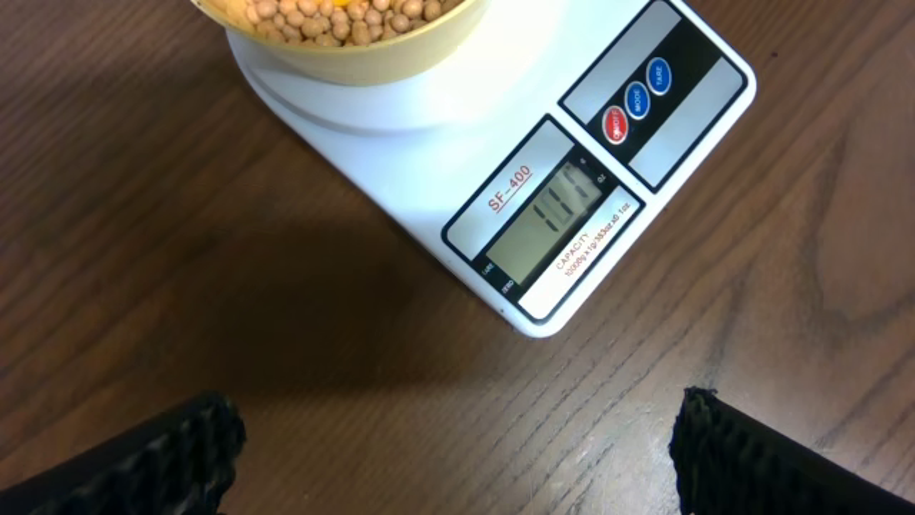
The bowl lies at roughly 6 inches from the camera.
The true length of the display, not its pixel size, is 2 inches.
